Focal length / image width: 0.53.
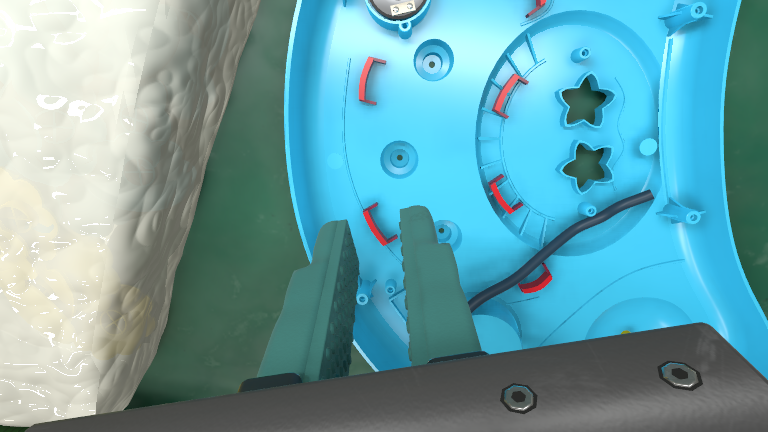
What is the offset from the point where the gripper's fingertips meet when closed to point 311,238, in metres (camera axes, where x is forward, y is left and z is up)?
(0.045, 0.033, -0.003)

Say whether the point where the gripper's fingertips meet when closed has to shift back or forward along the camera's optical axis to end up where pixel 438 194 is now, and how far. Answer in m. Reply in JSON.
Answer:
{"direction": "forward", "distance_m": 0.054}

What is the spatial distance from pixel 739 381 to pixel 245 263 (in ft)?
0.733

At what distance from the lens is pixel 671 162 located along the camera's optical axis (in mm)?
196

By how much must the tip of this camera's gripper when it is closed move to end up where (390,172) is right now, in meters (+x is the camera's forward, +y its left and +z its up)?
(0.059, -0.005, 0.030)

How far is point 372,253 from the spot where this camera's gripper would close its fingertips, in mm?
63

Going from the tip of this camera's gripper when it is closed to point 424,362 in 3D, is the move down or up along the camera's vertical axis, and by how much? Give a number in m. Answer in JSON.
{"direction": "down", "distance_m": 0.021}

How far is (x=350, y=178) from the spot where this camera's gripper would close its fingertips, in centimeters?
6.2

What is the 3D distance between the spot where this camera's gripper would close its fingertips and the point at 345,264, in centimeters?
2.7

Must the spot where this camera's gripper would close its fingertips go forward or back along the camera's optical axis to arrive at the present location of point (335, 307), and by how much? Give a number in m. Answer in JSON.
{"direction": "back", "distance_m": 0.046}

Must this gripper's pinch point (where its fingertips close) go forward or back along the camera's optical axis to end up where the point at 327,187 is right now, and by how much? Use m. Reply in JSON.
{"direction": "forward", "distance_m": 0.056}

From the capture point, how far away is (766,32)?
197 mm

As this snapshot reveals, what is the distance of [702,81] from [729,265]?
83 millimetres

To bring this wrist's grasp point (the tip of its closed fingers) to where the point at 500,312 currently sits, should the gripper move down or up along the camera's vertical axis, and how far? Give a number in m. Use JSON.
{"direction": "down", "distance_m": 0.040}

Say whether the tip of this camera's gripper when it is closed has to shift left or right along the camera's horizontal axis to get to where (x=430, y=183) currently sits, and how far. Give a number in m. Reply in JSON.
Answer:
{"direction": "right", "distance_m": 0.025}

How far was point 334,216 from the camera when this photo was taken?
0.212 m

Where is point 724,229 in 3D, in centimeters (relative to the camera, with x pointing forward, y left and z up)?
(18.0, -14.9, -0.6)

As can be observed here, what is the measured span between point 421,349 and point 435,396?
2.7 cm

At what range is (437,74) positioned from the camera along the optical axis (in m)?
0.202

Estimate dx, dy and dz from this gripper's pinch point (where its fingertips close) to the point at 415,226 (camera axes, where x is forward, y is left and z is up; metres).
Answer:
(-0.021, -0.012, 0.004)
